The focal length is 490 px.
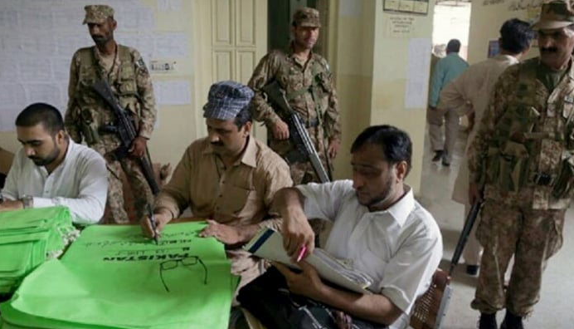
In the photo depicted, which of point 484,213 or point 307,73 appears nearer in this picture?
point 484,213

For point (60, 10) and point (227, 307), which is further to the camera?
point (60, 10)

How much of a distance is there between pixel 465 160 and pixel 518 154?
2.92 ft

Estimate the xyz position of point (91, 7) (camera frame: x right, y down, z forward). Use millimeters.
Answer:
(-1135, -908, 2850)

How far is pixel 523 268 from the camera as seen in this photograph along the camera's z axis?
2201mm

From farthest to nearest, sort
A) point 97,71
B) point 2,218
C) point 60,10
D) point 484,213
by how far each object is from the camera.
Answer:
1. point 60,10
2. point 97,71
3. point 484,213
4. point 2,218

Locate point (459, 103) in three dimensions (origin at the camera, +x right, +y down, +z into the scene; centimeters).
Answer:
(108, -38, 307)

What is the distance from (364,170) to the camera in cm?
136

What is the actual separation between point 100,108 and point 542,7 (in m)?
2.40

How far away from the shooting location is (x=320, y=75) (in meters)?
3.09

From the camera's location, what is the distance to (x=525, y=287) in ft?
7.25

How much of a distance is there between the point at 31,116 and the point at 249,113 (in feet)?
2.64

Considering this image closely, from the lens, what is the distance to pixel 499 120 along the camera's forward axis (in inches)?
84.9

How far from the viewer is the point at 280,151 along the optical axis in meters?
3.03

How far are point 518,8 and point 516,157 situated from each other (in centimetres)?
478

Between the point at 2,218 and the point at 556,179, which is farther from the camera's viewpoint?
the point at 556,179

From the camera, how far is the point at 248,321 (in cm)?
120

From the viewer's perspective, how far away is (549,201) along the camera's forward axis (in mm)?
2065

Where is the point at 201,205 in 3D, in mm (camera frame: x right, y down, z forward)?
(-329, 157, 1876)

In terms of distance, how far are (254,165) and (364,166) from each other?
55cm

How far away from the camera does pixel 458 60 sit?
18.7 feet

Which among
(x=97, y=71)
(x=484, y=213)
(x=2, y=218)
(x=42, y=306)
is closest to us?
(x=42, y=306)

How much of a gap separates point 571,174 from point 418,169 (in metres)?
2.41
